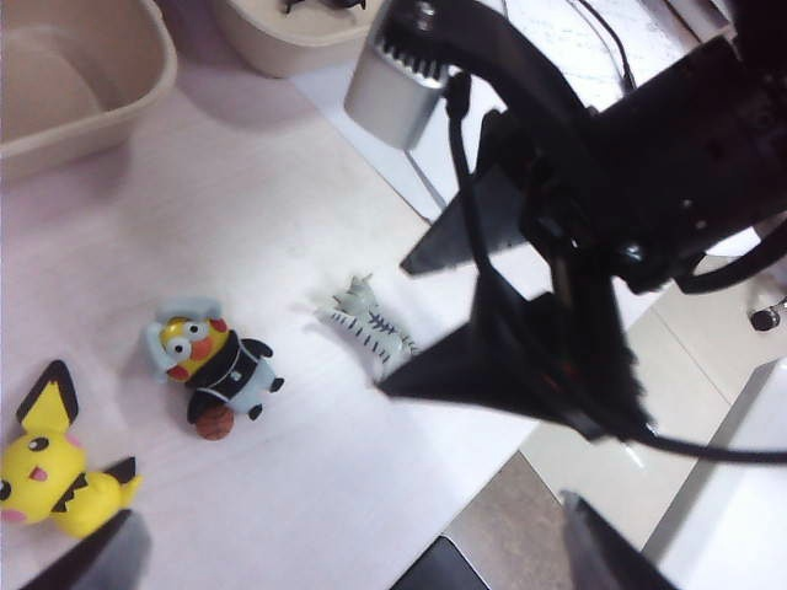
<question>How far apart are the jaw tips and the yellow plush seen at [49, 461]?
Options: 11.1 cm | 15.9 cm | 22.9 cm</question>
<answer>15.9 cm</answer>
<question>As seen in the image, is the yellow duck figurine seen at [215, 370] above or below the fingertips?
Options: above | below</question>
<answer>above</answer>
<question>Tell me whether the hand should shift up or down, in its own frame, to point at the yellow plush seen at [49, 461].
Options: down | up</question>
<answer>down</answer>
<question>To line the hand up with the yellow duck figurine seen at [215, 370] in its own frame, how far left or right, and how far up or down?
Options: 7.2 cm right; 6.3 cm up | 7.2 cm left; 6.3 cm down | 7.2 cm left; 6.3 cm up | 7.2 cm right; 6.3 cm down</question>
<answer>7.2 cm left; 6.3 cm down</answer>
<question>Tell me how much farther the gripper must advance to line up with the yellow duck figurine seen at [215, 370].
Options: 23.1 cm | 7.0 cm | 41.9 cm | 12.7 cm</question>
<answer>12.7 cm</answer>
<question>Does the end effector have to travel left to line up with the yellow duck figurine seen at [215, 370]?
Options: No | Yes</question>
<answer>Yes</answer>
